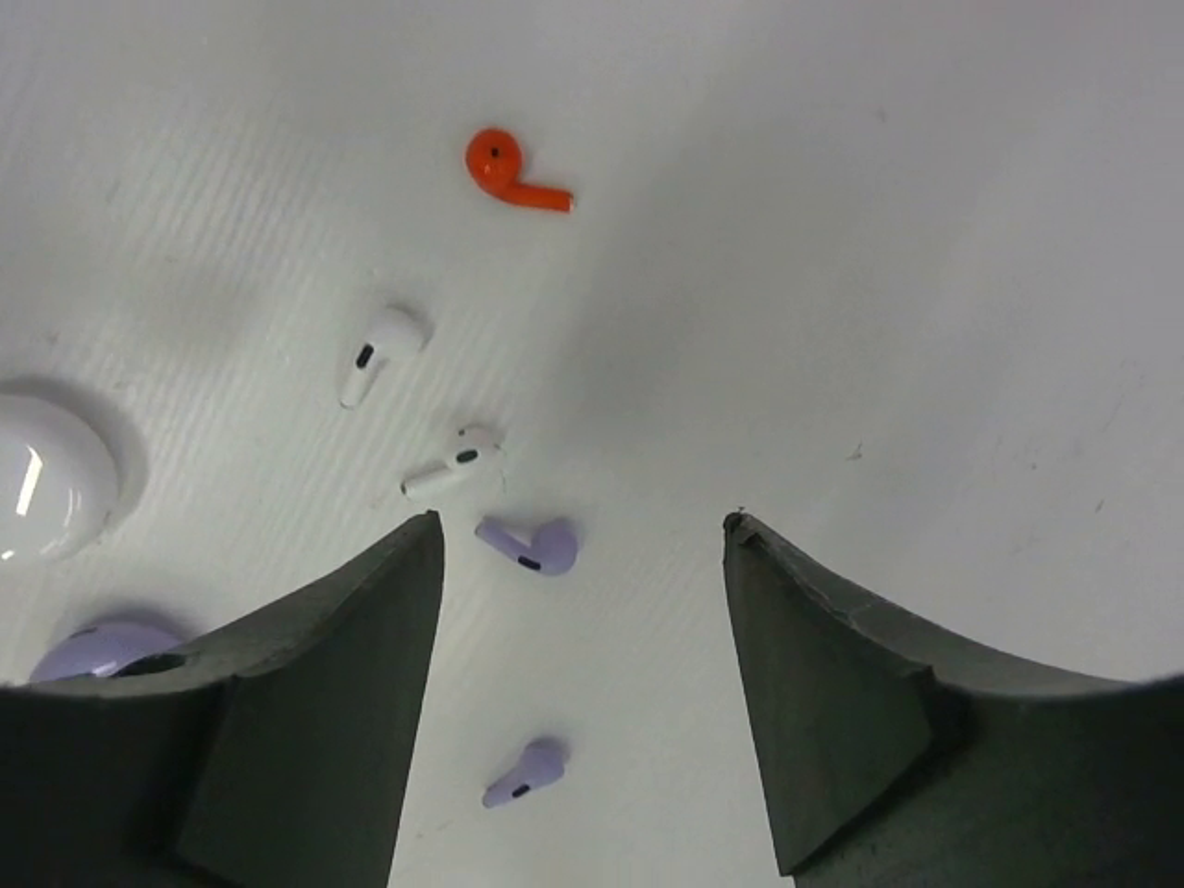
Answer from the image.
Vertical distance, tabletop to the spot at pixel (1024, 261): 0.0 cm.
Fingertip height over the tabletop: 8.2 cm.
